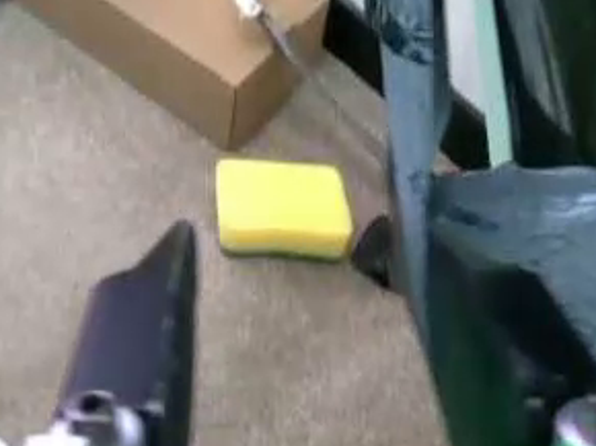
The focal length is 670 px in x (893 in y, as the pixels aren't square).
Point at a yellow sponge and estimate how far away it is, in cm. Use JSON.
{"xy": [284, 208], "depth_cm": 56.2}
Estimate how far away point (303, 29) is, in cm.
69.9
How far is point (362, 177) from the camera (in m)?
0.647
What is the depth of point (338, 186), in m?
0.588
